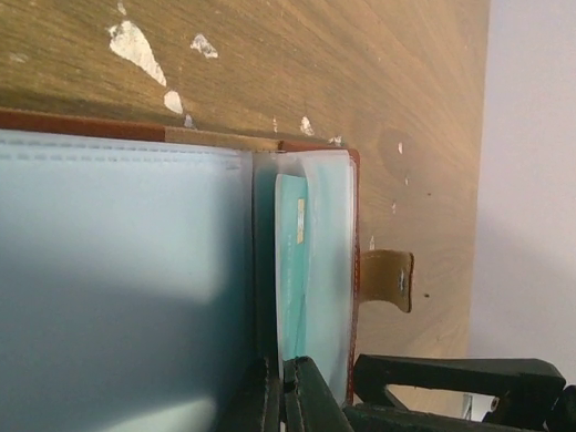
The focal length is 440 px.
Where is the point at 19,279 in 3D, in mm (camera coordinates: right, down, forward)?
(-35, 8, 56)

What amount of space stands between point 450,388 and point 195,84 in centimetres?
14.9

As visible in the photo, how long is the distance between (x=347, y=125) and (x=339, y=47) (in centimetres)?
2.8

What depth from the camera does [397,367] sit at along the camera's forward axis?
0.17m

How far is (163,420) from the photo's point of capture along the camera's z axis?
0.268 ft

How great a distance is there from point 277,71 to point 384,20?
3.96 inches

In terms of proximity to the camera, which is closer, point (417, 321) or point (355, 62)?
point (355, 62)

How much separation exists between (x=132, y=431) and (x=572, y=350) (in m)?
0.59

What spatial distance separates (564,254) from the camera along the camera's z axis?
52.3 cm

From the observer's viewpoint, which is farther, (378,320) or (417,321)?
(417,321)

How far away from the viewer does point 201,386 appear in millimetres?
91

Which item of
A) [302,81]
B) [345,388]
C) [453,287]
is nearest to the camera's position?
[302,81]

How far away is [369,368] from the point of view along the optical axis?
0.572 feet

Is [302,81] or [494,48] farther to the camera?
[494,48]

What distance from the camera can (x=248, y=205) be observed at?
105 millimetres

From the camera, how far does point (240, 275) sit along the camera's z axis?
103 mm

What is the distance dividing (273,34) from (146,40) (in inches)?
1.81

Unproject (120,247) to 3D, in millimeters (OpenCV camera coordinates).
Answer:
(-27, 5, 70)

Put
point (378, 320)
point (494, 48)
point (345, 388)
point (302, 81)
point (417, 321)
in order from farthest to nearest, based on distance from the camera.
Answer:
1. point (494, 48)
2. point (417, 321)
3. point (378, 320)
4. point (345, 388)
5. point (302, 81)

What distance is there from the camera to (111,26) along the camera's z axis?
74 millimetres

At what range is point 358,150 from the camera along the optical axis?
0.18m

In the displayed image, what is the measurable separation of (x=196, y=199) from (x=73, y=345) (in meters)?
0.04

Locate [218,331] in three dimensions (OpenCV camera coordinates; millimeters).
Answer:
(-15, 26, 95)
